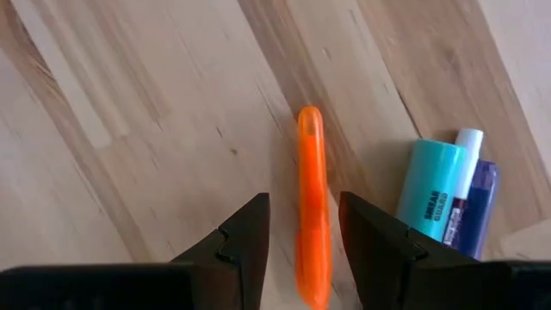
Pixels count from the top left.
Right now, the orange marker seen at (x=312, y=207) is 10 mm from the gripper tips.
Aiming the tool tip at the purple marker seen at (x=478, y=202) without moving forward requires 71 mm right and 3 mm down.
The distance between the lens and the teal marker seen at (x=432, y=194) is 107 mm.
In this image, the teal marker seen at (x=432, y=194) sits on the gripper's right.
